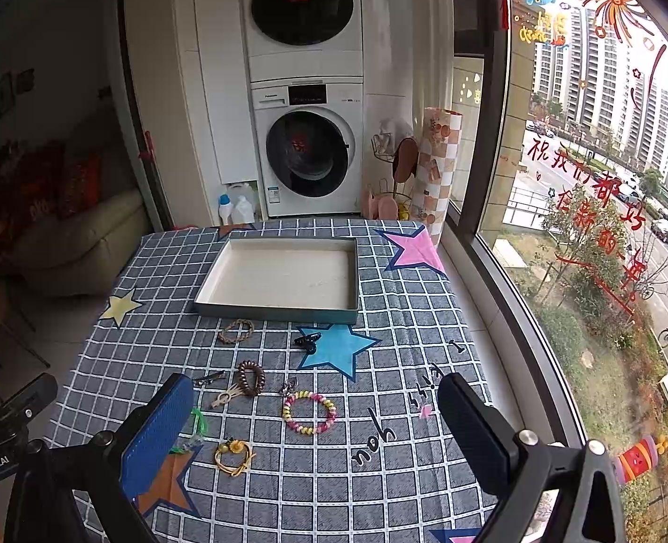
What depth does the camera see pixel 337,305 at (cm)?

Maybe 50.9 centimeters.

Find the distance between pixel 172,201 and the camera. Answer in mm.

1309 millimeters.

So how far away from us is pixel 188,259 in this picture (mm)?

625 millimeters, roughly.

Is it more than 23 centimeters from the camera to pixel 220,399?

Yes.

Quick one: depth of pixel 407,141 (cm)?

I'd estimate 125.4 centimeters.

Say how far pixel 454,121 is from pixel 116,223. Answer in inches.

About 62.3 inches.

